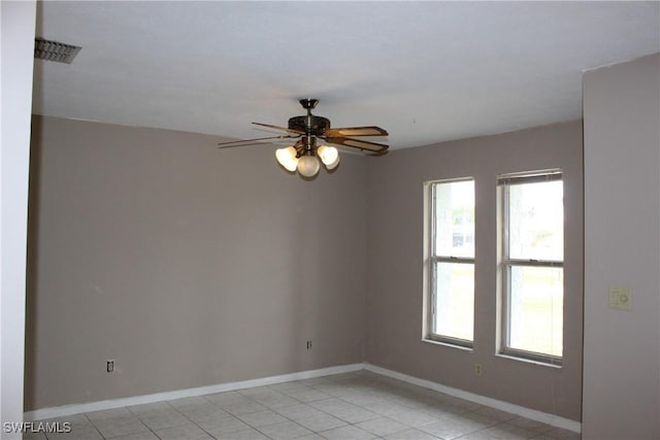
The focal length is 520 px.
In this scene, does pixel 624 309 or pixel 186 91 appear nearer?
pixel 624 309

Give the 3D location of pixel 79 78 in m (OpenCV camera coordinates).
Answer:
(-1.60, -0.90, 3.35)

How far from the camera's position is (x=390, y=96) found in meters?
3.66

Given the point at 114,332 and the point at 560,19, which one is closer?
the point at 560,19

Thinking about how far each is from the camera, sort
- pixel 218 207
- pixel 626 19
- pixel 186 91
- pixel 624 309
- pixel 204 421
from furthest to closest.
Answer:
pixel 218 207 > pixel 204 421 > pixel 186 91 > pixel 624 309 > pixel 626 19

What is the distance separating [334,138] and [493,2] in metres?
1.56

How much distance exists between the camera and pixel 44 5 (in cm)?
225

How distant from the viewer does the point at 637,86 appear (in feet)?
9.22

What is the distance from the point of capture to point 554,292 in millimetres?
4430

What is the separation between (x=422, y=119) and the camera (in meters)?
4.32

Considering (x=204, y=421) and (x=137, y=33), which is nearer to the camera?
(x=137, y=33)

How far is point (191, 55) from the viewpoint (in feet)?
9.42

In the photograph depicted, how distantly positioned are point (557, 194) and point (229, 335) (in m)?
3.30

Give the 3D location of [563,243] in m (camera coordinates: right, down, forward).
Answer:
(1.93, 0.20, 4.32)

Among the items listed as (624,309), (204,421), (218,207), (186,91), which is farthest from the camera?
(218,207)

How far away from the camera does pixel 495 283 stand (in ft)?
15.7

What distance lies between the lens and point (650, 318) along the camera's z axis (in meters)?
2.71

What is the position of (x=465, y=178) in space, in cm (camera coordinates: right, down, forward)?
(133, -40, 514)

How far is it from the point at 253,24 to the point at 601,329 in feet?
8.01

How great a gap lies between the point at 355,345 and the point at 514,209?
8.06ft

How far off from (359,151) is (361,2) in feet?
12.5

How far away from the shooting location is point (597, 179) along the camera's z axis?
2.94m

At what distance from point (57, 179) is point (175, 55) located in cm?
216
